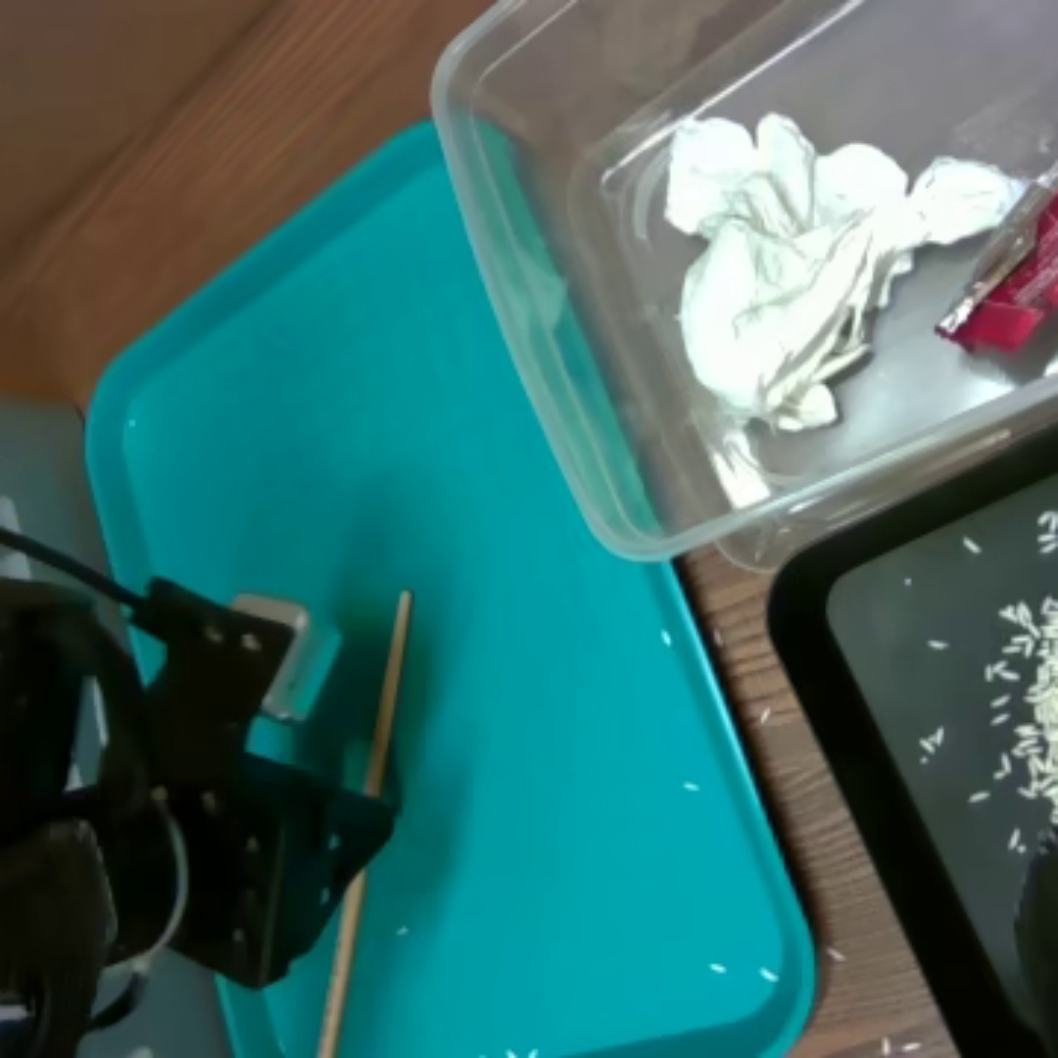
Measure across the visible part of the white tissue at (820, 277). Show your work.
True size ≈ 10.2 cm
Opposite edges: (785, 426), (852, 146)
Apparent size = √((852 - 785)² + (426 - 146)²) = 288 px
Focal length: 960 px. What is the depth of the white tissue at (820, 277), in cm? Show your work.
Distance = focal length × true size / apparent size = 960 × 10.2 / 288 = 34.0 cm
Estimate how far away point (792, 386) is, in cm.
32.6
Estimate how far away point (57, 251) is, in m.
0.583
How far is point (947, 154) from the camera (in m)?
0.327
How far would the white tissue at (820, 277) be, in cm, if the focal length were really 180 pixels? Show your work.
Distance = focal length × true size / apparent size = 180 × 10.2 / 288 = 6.4 cm
